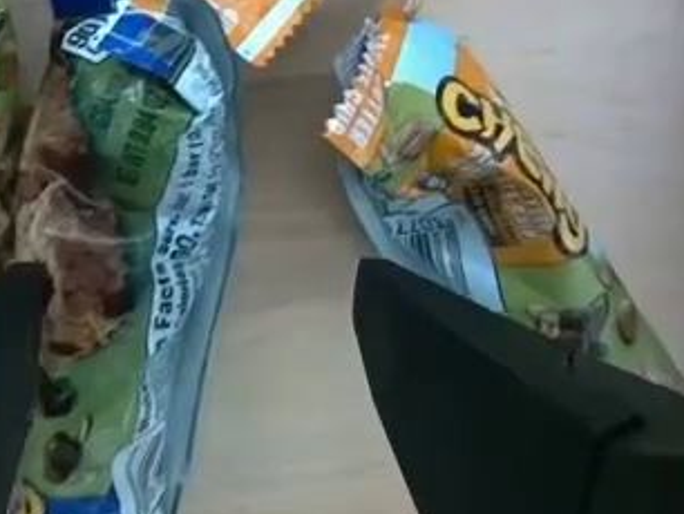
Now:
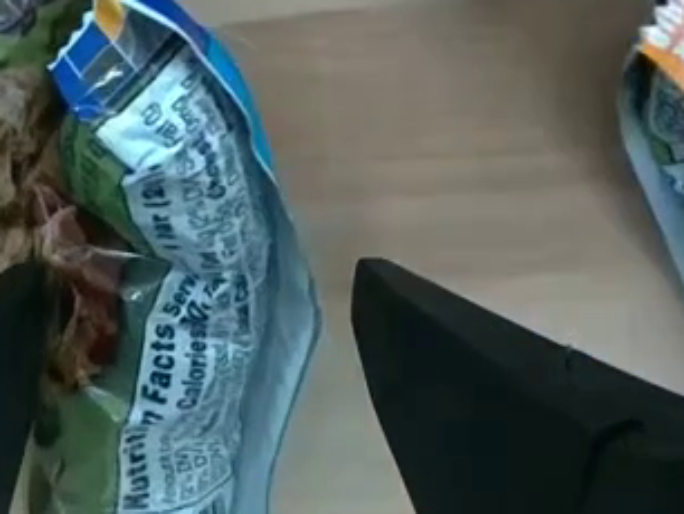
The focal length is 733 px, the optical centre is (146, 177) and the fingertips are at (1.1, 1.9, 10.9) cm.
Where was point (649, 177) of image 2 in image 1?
[373, 226]
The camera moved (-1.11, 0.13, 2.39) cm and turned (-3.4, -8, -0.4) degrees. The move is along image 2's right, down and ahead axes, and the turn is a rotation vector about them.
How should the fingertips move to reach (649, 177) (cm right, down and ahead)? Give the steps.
In image 1: (373, 226)
Lens distortion: small
Corrected for the turn = (373, 226) rotated by (3.4, 8, 0.4) degrees = (490, 186)
Shift in x = 490 - 649 = -159 px
Pixels from centre = 490 - 146 = 344 px
Depth = (focal length * move right - pixels from centre * move ahead) / shift = (733 * (-1.11) - 344 * 2.39) / (-159) = (-813.63 - 822.16) / (-159) = -1635.79 / (-159) = 10.3 cm
Right of the camera = (x - centre x) * depth / focal length = (649 - 146) * 10.3 / 733 = 7.1 cm
Down from the camera = (y - centre y) * depth / focal length = (177 - 177) * 10.3 / 733 = 0.0 cm
From the fingertips = (right, down, depth) - fingertips = (7.1, 0.0, 10.3) - (1.1, 1.9, 10.9) = (6.0, -1.9, -0.6) cm
Between the fingers? no
